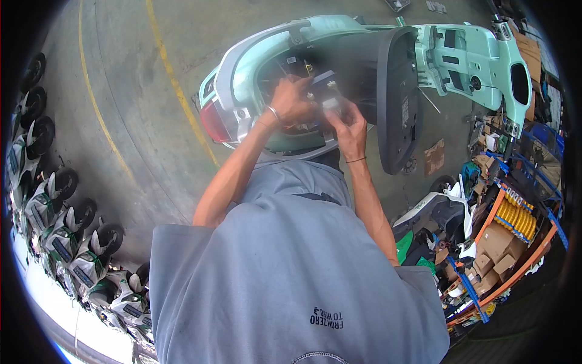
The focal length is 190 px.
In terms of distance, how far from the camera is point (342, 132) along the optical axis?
361mm

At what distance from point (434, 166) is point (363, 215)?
6.925 ft

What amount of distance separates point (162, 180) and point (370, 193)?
1.51 metres

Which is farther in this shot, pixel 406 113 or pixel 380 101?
pixel 406 113

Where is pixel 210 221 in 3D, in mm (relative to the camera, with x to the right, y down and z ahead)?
(-146, 73, 310)

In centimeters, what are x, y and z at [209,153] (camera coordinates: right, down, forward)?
(-59.6, -19.5, 125.6)

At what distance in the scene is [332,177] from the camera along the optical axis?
18.19 inches

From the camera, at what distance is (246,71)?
1.424ft

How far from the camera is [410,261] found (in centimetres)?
118.8

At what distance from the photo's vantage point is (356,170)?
38.4cm

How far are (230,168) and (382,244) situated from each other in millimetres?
352

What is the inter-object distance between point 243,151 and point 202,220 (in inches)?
5.77

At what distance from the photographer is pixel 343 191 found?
1.510 feet

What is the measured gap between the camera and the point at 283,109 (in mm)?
353

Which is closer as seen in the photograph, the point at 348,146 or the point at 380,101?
the point at 380,101

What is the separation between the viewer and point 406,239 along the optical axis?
4.465ft

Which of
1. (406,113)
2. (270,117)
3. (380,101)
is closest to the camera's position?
(380,101)

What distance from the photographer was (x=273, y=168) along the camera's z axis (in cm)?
39.6

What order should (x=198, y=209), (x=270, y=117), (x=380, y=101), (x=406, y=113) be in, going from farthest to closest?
(x=270, y=117) > (x=198, y=209) > (x=406, y=113) > (x=380, y=101)

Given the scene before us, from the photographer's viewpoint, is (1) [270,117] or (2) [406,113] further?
(1) [270,117]

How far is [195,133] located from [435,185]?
8.411 ft

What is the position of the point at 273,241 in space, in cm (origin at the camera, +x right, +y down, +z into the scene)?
(-2.2, 7.3, 21.6)

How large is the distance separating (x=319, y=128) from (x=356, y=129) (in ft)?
0.62
